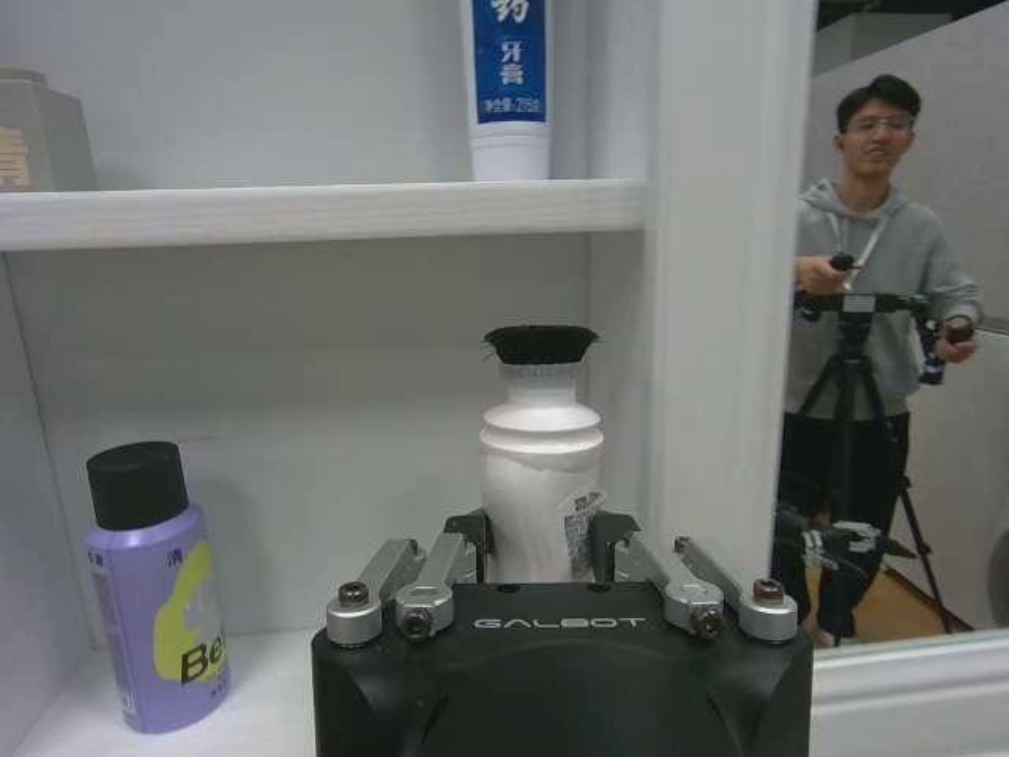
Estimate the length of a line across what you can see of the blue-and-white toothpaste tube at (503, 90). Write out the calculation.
Real span ≈ 2.9 cm
Opposite edges: (470, 91), (548, 89)
Span in the image = √((548 - 470)² + (91 - 89)²) = 78 px
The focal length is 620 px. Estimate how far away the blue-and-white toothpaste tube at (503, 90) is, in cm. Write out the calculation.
Distance from the camera = focal length × real span / span in the image = 620 × 2.9 / 78 = 23.1 cm
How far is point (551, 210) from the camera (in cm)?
20.1
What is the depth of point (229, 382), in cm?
28.4
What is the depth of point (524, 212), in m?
0.201
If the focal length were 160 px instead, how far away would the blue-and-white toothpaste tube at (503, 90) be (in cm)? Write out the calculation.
Distance from the camera = focal length × real span / span in the image = 160 × 2.9 / 78 = 5.9 cm
